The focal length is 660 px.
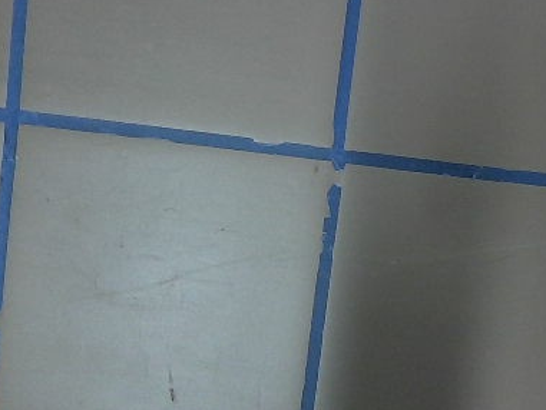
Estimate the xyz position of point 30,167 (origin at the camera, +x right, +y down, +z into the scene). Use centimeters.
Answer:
(-17.5, -2.8, 50.2)

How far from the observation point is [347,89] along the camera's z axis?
0.48m

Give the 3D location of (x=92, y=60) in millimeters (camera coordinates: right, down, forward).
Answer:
(-129, -104, 490)

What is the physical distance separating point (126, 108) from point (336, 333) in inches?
8.87

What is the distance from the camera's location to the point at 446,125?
474 millimetres

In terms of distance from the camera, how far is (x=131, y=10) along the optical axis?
1.588 feet

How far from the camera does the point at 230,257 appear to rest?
49.7cm

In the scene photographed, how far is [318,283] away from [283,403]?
96 millimetres

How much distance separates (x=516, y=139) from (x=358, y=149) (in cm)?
11.6

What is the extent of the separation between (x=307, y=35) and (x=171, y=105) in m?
0.11

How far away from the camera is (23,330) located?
1.691 feet

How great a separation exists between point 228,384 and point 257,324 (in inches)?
2.00

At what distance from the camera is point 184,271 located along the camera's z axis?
0.50 meters

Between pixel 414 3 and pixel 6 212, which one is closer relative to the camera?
pixel 414 3

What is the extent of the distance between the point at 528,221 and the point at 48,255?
35.4 cm

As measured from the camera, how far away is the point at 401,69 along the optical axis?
472mm

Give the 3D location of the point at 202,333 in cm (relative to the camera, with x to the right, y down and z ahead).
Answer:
(-5.2, 9.5, 50.5)

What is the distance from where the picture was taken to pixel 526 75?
0.47 meters

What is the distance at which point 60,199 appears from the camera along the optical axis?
1.650 feet
